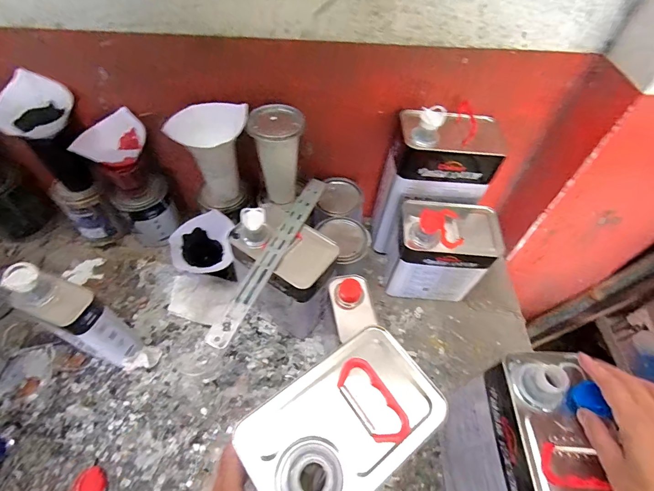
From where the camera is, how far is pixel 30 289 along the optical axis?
48.1cm

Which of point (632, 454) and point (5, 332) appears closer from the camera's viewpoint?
point (632, 454)

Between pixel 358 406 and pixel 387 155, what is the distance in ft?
1.661

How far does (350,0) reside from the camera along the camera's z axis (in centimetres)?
48.6

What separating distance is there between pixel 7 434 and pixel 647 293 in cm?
119.7

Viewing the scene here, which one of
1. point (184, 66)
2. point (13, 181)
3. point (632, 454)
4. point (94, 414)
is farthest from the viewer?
point (13, 181)

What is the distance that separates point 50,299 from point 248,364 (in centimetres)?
31.2

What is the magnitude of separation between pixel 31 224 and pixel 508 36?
0.957 meters

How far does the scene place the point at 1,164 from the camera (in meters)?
0.668

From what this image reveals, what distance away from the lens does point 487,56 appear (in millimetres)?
550

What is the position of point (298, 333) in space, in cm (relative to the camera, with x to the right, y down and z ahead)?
(-5.3, 16.6, 66.8)

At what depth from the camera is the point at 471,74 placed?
1.866ft

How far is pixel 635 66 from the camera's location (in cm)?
48.6

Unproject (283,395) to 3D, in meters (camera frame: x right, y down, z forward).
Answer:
(-0.037, 0.129, 0.306)

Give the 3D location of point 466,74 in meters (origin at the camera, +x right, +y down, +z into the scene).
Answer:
(0.223, -0.274, 0.570)

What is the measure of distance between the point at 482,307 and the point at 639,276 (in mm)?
373

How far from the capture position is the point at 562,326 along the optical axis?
0.925 meters

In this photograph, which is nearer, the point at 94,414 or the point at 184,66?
the point at 94,414

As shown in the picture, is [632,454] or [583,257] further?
[583,257]

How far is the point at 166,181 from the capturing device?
0.706m

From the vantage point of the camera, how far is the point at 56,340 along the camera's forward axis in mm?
638

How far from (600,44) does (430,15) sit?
26.0 cm

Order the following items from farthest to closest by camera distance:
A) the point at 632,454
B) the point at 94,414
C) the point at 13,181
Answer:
the point at 13,181 → the point at 94,414 → the point at 632,454
